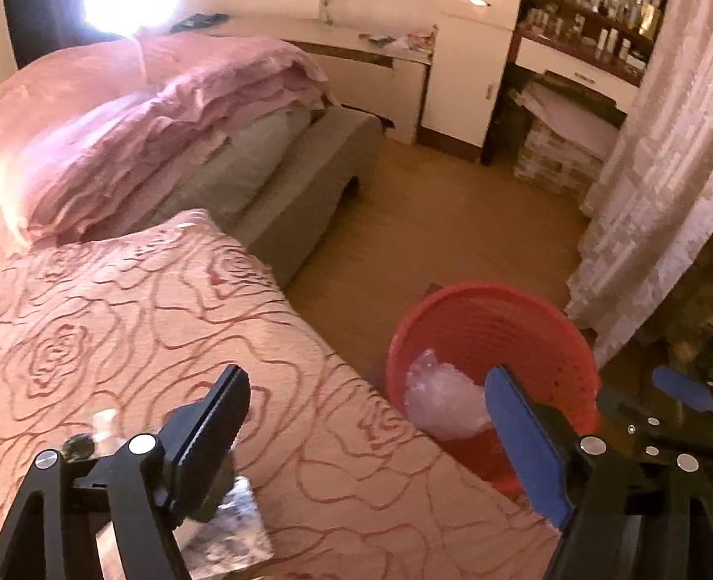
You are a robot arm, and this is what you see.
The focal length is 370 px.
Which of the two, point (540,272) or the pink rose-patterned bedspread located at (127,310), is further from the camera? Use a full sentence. Of point (540,272) and the pink rose-patterned bedspread located at (127,310), the one with the larger depth is point (540,272).
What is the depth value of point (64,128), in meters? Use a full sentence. Looking through the camera, point (64,128) is about 0.500 m away.
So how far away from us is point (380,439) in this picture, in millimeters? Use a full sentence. Point (380,439) lies at roughly 217 mm from the camera.
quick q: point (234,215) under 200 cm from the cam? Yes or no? Yes.
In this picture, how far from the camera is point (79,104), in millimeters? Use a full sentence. Relative to the camera, point (79,104) sits at a depth of 585 mm.
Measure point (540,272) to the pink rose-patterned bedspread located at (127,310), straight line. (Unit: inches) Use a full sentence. Measured in 3D, the distance from point (540,272) to the pink rose-patterned bedspread located at (127,310) is 45.2 in.
